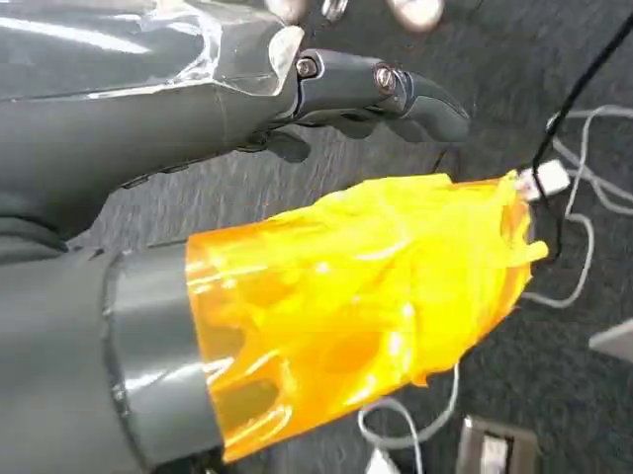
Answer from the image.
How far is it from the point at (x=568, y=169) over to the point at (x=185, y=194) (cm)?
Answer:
63.3 centimetres
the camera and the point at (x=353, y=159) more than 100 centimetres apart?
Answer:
no
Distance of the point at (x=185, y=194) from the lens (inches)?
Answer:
27.2 inches
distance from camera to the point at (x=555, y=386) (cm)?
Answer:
59.3 centimetres
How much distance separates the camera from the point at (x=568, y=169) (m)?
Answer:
0.693 metres
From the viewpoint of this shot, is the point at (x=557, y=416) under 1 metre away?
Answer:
yes
